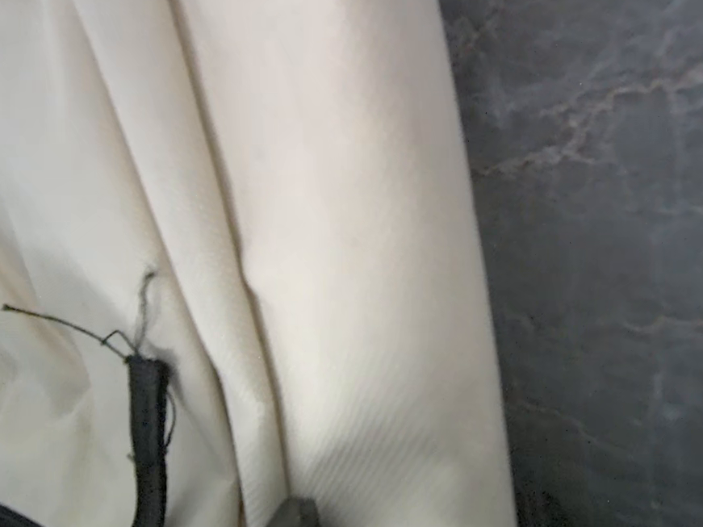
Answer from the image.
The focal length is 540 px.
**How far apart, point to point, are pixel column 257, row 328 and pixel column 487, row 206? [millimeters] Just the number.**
47

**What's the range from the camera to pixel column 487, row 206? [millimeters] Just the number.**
99

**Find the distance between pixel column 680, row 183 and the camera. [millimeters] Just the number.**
75

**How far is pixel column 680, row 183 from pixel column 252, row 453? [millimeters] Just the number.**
86

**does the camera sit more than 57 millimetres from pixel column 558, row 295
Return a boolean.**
true

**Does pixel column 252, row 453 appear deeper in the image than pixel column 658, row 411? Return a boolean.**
true

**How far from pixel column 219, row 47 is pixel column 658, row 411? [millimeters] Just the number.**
88

